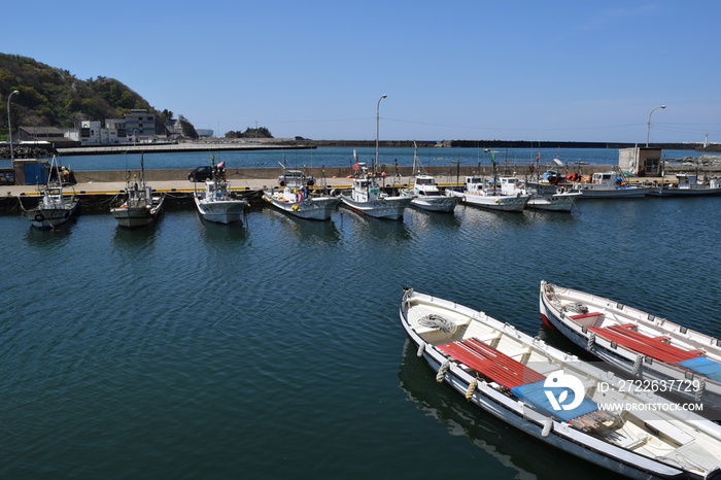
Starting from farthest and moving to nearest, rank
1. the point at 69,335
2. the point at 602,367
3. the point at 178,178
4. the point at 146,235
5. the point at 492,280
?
the point at 178,178 → the point at 146,235 → the point at 492,280 → the point at 69,335 → the point at 602,367

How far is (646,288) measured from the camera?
89.0 ft

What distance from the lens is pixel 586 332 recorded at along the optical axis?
18.6 meters

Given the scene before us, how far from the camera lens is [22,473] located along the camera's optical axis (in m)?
12.9

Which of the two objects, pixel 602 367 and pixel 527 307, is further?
pixel 527 307

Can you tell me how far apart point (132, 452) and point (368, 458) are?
21.5 feet

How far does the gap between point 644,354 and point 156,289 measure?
23427mm

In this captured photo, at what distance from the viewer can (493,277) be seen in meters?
29.2

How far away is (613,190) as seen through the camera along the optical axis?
209 ft

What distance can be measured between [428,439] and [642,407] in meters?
5.99

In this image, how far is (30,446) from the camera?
13961 millimetres

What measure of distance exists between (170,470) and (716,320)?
2324 cm

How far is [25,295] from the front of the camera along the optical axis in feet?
86.1

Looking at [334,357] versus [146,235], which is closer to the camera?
[334,357]

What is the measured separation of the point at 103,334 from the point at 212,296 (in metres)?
5.99

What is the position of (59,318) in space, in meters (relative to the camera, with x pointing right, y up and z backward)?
(-14.01, -3.66, -23.06)

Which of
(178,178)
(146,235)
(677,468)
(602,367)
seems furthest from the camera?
(178,178)

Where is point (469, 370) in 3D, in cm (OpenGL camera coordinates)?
(355, -426, -1622)

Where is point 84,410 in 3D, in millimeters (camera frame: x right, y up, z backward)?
(-8768, -5424, -15781)

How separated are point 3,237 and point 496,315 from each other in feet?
131

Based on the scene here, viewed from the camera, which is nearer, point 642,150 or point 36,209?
point 36,209

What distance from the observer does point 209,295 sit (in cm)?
2653

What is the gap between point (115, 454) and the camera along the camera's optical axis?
13672 mm
